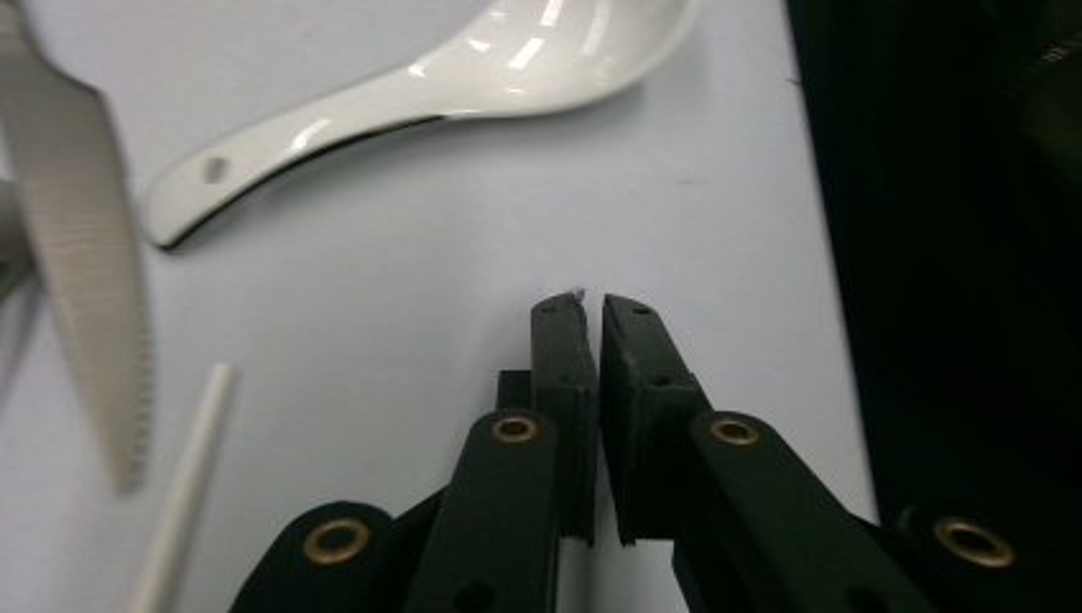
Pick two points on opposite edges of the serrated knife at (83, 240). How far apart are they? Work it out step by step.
Real size ≈ 2.0 cm
Edges: (35, 251), (132, 231)
Size in the image = √((132 − 35)² + (251 − 231)²) = 99 px
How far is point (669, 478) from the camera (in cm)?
7.3
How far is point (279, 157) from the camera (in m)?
0.115
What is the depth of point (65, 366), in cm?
11.0
